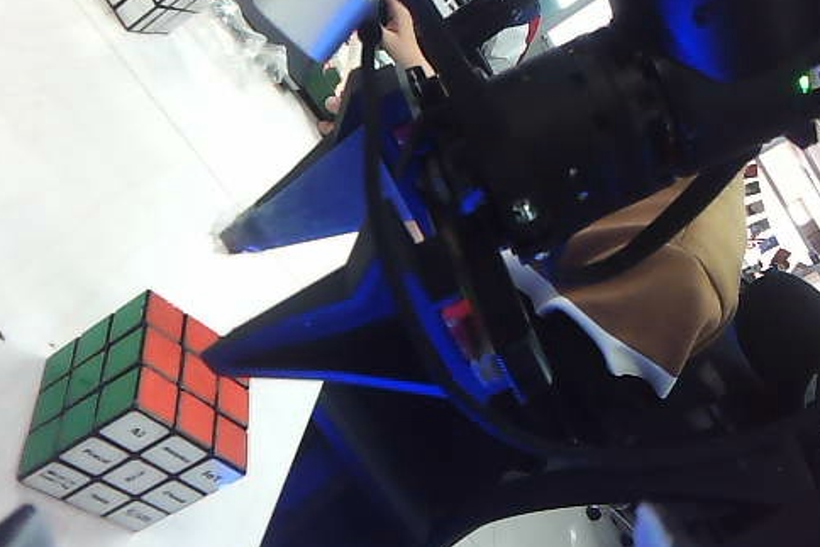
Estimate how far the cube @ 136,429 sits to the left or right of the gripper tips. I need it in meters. Left 0.087 meters.
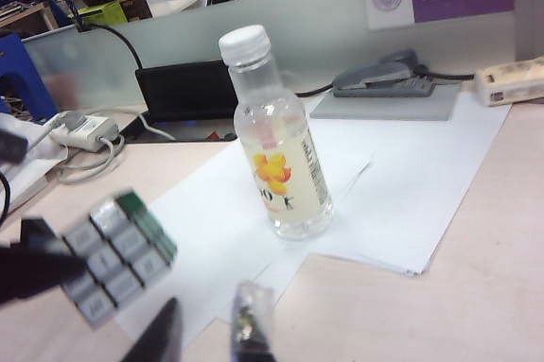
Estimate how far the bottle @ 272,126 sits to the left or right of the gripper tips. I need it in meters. Right 0.025 meters.
